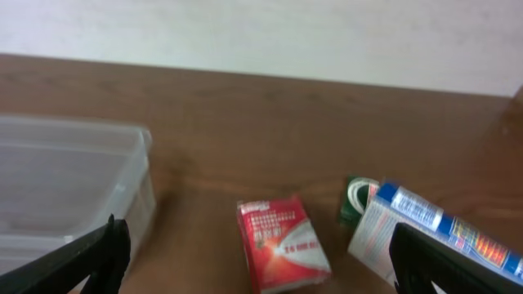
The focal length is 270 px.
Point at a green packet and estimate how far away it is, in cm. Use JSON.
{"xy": [362, 186], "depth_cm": 32.1}
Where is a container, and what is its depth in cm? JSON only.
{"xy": [75, 180], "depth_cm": 33.1}
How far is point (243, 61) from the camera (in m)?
0.579
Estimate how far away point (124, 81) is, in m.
0.526
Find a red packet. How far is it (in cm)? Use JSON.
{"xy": [288, 262], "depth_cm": 23.6}
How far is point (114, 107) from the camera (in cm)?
45.6
